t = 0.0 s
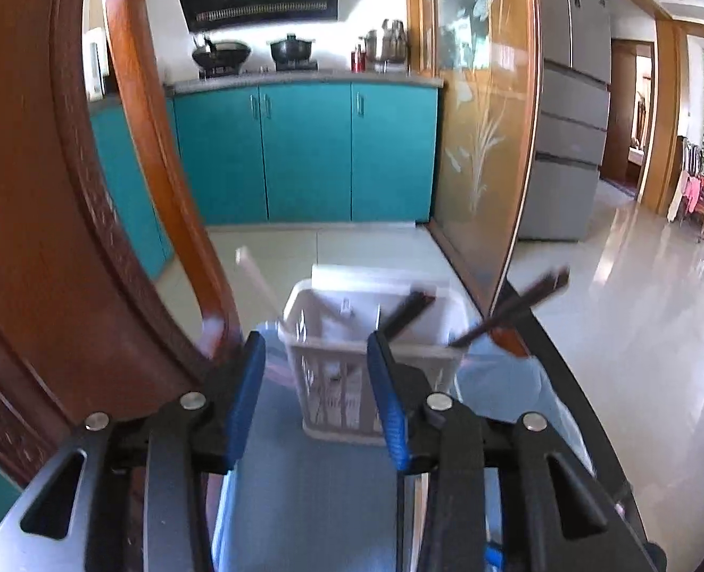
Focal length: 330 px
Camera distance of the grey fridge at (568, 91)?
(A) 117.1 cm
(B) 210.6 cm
A
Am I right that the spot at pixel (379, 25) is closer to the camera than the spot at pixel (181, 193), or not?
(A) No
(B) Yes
A
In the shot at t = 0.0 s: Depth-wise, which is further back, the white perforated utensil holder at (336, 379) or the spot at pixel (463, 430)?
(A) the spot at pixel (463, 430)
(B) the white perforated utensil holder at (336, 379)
B
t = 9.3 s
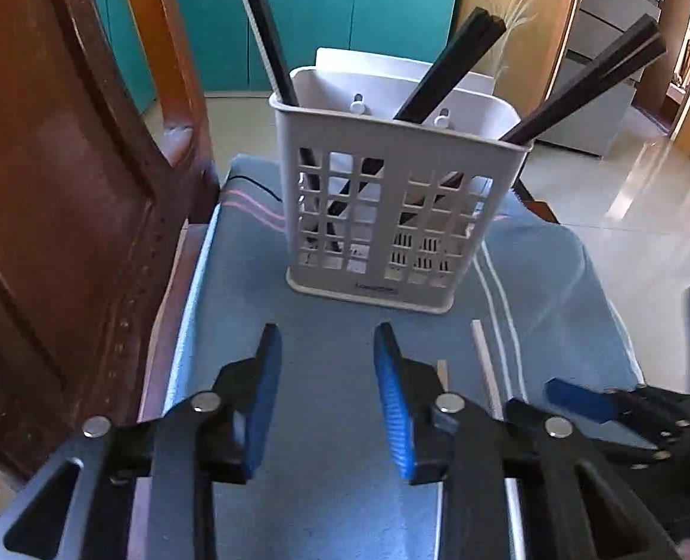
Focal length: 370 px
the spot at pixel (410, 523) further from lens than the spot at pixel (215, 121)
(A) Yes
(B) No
B
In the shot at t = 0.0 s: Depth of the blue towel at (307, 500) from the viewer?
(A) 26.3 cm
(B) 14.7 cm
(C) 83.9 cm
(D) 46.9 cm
A
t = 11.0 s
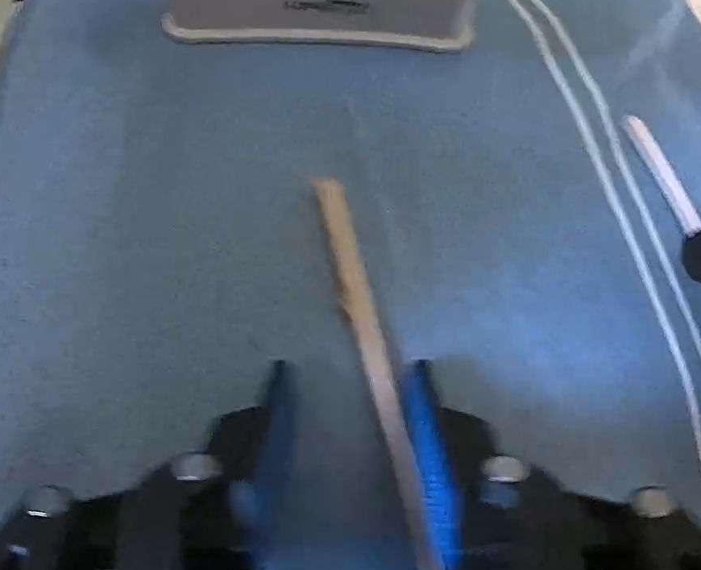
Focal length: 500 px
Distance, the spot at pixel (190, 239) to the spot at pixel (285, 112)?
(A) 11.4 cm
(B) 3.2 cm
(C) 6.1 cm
C
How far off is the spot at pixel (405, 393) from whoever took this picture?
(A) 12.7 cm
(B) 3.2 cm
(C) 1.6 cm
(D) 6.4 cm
A
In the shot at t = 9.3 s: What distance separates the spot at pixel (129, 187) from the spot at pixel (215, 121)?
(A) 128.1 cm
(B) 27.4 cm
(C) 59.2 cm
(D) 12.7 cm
A
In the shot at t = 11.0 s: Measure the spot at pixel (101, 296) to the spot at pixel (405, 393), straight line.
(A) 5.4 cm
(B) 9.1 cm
B
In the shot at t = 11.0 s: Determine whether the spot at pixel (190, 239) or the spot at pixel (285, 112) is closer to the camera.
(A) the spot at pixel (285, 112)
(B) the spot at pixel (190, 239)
B
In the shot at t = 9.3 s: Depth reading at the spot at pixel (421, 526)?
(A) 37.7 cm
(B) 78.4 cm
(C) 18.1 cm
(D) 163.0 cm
C
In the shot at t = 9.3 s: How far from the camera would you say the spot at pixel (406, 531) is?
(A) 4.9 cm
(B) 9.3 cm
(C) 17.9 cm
C
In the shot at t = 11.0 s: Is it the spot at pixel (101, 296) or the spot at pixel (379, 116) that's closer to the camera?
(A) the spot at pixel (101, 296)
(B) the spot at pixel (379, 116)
A
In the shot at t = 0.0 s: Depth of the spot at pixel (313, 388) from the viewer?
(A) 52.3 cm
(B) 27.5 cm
B
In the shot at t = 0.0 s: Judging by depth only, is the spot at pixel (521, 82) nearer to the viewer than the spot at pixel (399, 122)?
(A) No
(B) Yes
B
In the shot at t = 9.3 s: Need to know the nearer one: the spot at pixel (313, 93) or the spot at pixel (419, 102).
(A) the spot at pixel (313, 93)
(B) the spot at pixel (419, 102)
B
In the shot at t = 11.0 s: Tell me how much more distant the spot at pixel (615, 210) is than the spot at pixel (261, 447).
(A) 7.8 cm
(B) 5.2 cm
A
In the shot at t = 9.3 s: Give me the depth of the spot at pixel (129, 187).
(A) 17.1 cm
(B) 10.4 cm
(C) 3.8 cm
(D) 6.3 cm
A
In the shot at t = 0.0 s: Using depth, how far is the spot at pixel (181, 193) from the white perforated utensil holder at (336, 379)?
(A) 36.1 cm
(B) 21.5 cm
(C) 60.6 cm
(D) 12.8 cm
B
